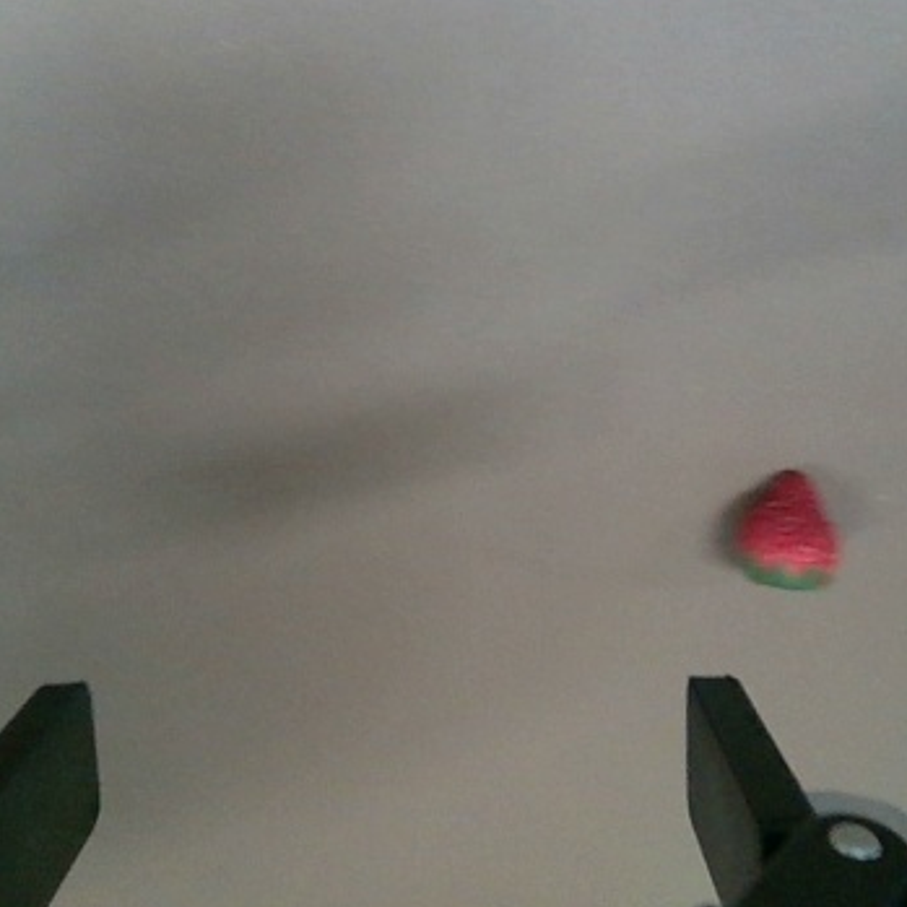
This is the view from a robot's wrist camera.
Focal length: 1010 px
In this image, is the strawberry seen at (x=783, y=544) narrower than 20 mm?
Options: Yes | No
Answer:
No
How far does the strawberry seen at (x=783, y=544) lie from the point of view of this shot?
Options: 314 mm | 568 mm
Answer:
314 mm
